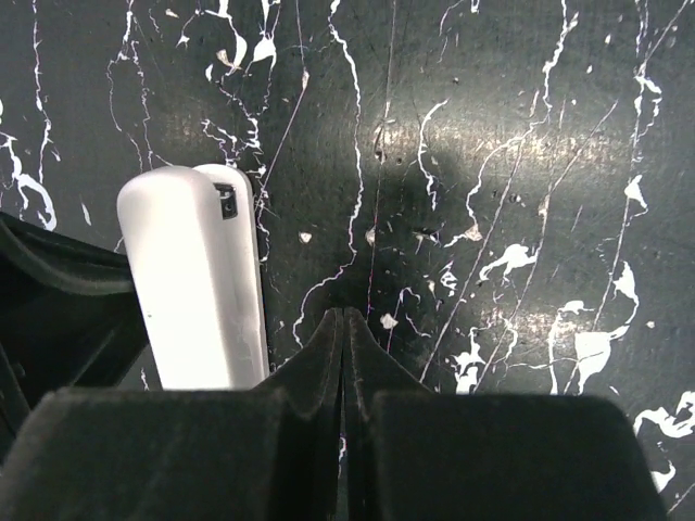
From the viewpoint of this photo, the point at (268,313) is 186 millimeters away.
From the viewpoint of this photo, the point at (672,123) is 145 millimeters away.
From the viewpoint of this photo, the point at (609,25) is 142 millimeters away.
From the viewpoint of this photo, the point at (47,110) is 183 millimeters away.
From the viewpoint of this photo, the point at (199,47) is 167 millimeters away.
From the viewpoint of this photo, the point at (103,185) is 186 millimeters away.
